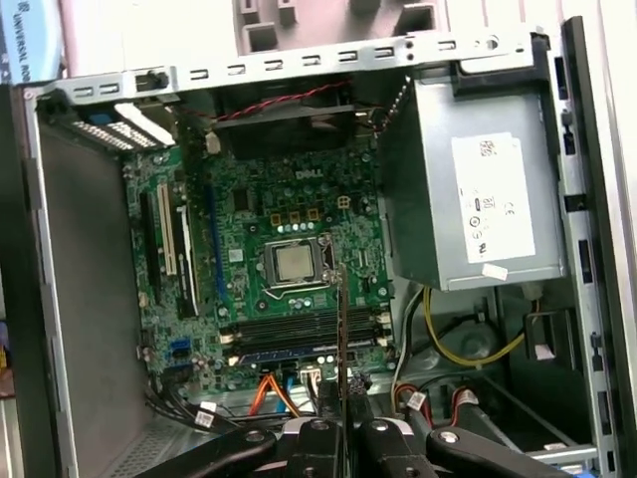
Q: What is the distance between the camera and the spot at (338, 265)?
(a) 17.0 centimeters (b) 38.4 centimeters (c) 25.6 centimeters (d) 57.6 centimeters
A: b
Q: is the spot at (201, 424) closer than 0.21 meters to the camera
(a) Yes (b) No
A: b
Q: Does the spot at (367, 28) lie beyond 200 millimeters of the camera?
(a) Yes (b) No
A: a
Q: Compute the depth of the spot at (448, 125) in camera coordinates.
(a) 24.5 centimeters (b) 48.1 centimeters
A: a
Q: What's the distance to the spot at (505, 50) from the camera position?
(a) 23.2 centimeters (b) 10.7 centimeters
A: a
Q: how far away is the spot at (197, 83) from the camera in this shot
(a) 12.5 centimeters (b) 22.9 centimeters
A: b
